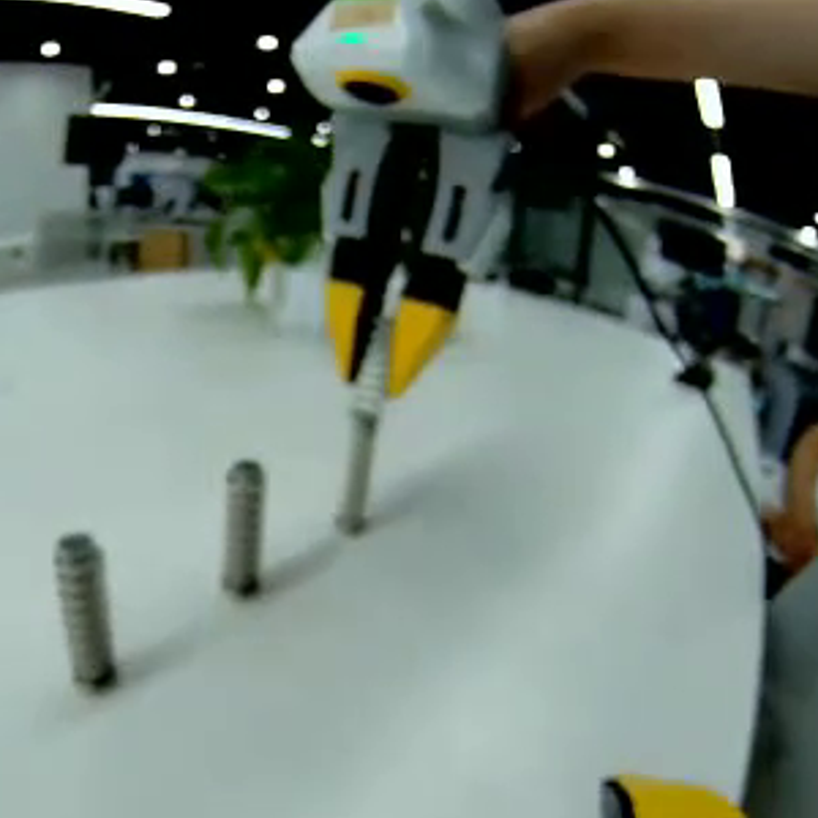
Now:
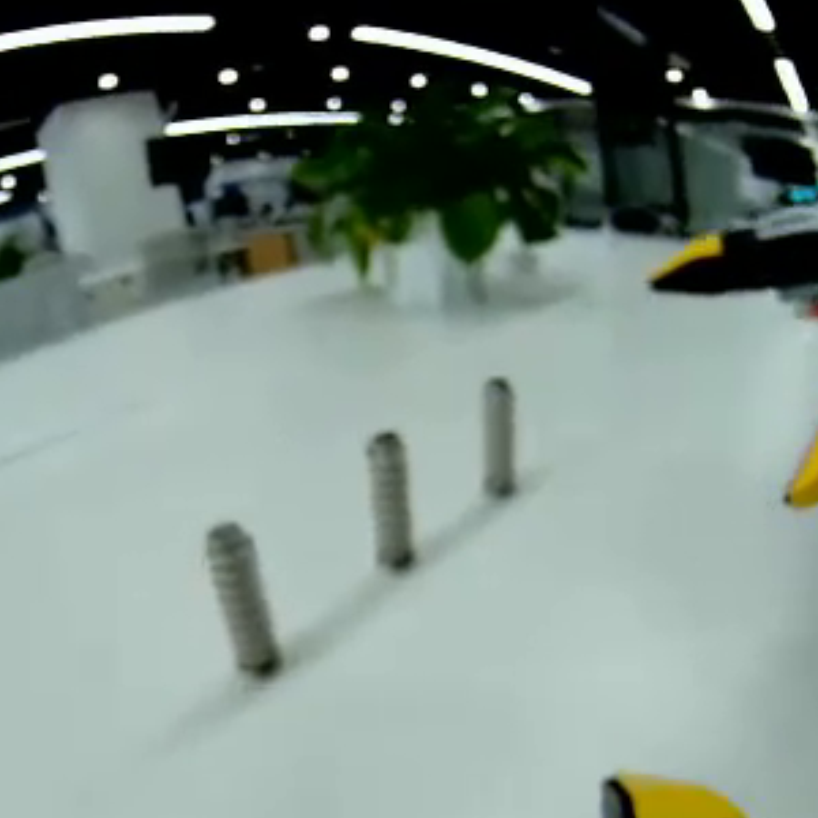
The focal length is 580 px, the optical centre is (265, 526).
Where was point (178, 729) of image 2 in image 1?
[9, 735]
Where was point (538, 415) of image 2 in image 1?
[401, 456]
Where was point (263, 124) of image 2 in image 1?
[187, 120]
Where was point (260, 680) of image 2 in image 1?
[94, 693]
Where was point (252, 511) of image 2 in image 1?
[102, 515]
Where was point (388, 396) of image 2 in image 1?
[255, 418]
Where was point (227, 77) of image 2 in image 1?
[166, 68]
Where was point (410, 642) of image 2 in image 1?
[248, 671]
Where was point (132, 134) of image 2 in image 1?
[57, 107]
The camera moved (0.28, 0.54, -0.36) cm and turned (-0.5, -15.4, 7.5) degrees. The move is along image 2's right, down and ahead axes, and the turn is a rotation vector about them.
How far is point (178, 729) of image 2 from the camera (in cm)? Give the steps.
Same point in image 1: (9, 735)
Lens distortion: too large to triangulate
Depth ≈ 18.6 cm
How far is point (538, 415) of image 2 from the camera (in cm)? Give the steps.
Same point in image 1: (401, 456)
Lens distortion: too large to triangulate
Depth ≈ 34.6 cm
